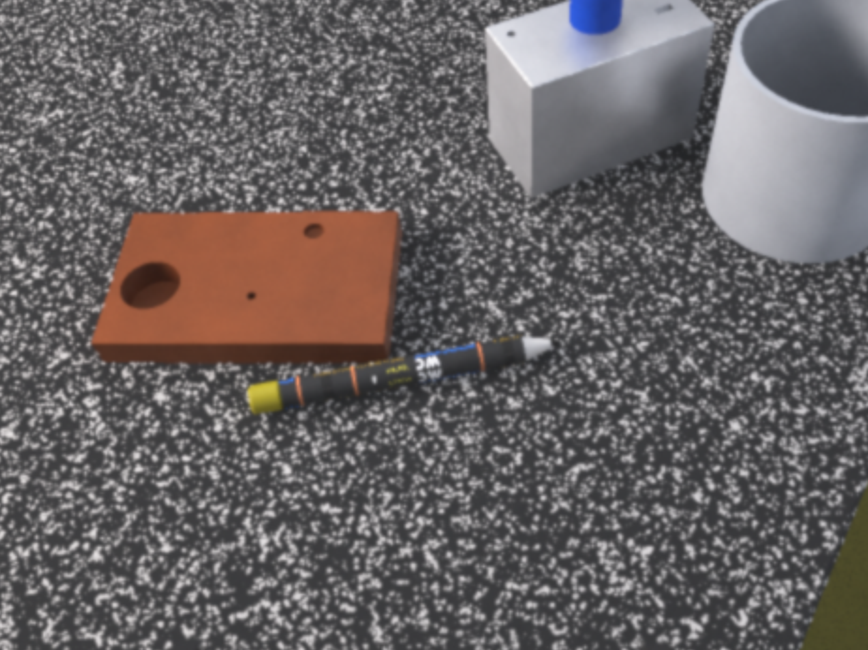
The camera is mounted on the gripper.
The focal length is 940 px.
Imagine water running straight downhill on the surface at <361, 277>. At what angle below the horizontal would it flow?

0°

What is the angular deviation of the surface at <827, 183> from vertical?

0°

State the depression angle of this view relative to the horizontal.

53°

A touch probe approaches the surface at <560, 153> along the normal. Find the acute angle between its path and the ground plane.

0°

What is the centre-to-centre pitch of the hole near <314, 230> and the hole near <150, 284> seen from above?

8 cm

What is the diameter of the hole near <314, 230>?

1 cm

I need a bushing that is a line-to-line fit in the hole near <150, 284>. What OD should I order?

3 cm

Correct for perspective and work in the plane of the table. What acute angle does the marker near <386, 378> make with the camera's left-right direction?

10°

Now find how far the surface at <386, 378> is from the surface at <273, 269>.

8 cm

